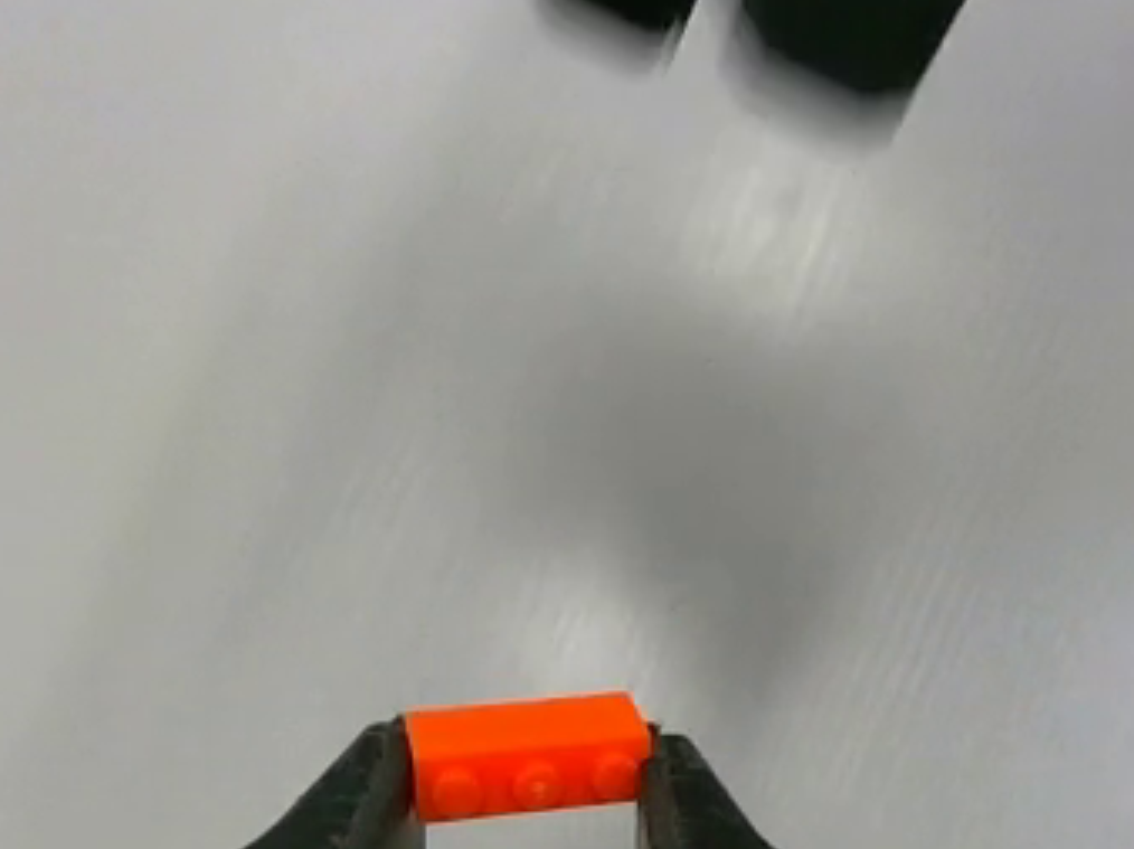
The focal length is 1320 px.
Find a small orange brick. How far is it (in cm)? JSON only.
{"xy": [555, 750], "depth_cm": 13.0}
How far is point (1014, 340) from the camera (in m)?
0.348
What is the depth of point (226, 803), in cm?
34.0
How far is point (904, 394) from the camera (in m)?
0.348
